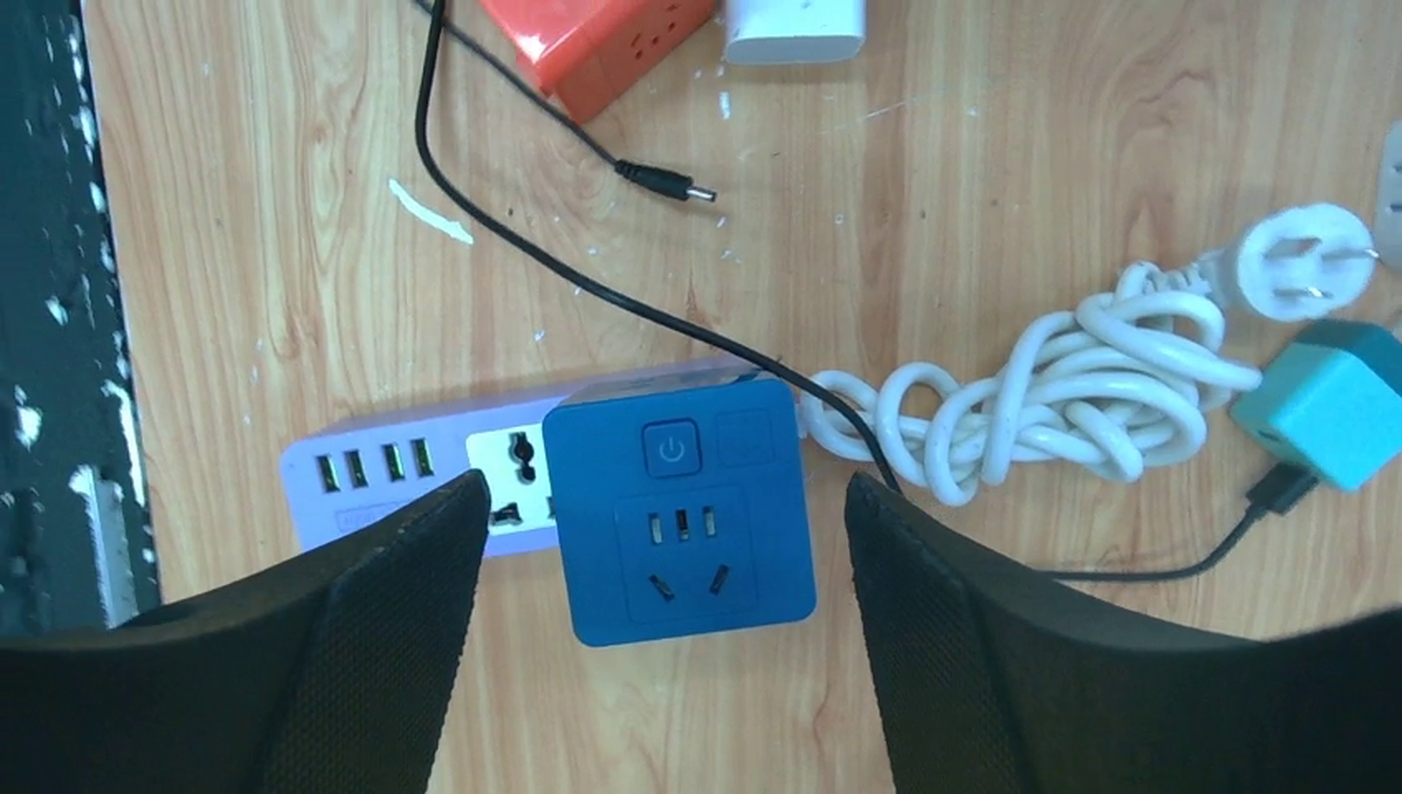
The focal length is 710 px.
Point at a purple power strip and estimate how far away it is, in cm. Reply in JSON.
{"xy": [343, 483], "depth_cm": 22.8}
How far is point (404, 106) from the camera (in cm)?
23.7
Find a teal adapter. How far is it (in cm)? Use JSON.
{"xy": [1321, 414], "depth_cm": 23.1}
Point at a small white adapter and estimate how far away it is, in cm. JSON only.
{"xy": [781, 32], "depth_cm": 20.8}
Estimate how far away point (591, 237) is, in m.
0.245
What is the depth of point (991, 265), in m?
0.247
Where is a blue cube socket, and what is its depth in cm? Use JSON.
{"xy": [668, 445], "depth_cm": 16.4}
